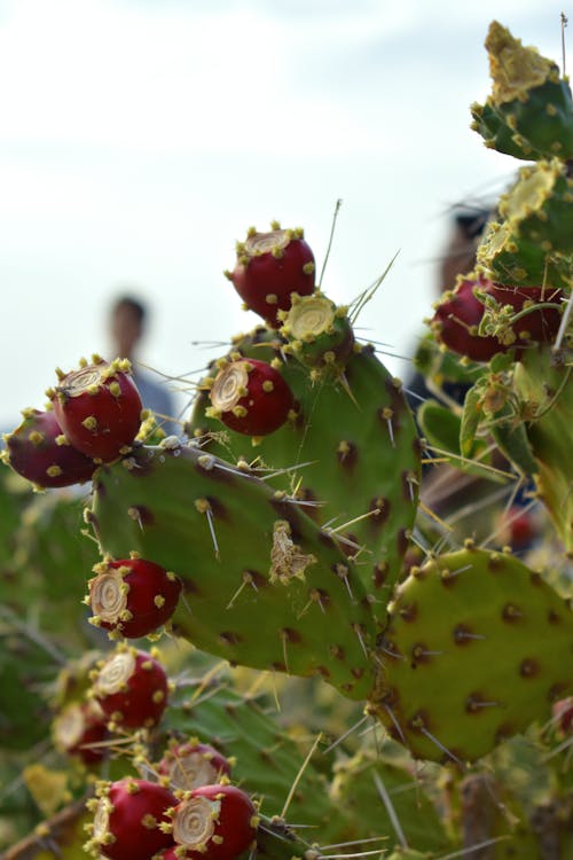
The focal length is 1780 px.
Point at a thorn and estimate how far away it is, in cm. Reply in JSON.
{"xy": [330, 240], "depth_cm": 98.3}
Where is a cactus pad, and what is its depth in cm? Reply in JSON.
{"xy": [240, 564], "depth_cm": 92.3}
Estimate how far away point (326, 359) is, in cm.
97.6
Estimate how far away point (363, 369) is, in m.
1.003
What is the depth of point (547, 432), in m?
1.032
